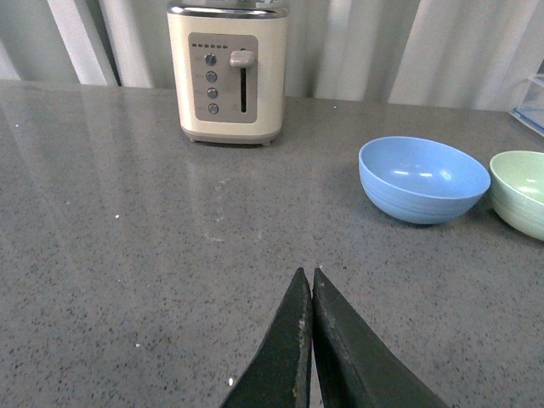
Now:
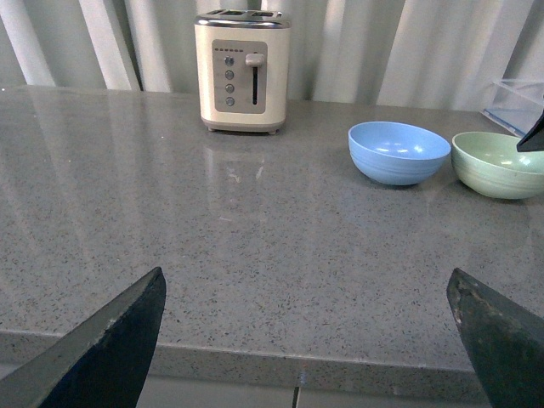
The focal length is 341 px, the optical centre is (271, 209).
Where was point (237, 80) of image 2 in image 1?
[221, 83]
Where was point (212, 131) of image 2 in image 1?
[194, 142]
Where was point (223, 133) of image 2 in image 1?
[206, 144]
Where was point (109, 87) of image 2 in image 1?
[82, 82]
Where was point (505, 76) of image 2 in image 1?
[539, 71]
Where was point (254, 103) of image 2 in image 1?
[243, 110]
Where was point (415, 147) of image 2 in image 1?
[441, 171]
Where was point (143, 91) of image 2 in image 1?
[120, 86]
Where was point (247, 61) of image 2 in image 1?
[233, 61]
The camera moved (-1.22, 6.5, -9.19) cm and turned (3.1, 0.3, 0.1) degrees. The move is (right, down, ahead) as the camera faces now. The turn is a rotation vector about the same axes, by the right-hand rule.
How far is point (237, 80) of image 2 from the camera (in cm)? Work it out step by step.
Same point in image 1: (221, 83)
Lens distortion: small
With the camera's turn undone = (221, 83) rotated by (-3.1, -0.3, -0.1) degrees = (220, 104)
Disparity in y = 104 - 80 = 24 px
Pixels from centre = 104 - 209 = -105 px
Depth = (focal length * move down - pixels from centre * move ahead) / disparity = (341 * 6.5 - (-105) * (-9.19)) / 24 = (2216.5 - 964.95) / 24 = 1251.55 / 24 = 52.1 cm
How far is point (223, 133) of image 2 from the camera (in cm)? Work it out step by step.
Same point in image 1: (206, 144)
Lens distortion: small
With the camera's turn undone = (206, 144) rotated by (-3.1, -0.3, -0.1) degrees = (205, 163)
Disparity in y = 163 - 133 = 30 px
Pixels from centre = 163 - 209 = -46 px
Depth = (focal length * move down - pixels from centre * move ahead) / disparity = (341 * 6.5 - (-46) * (-9.19)) / 30 = (2216.5 - 422.74) / 30 = 1793.76 / 30 = 59.8 cm
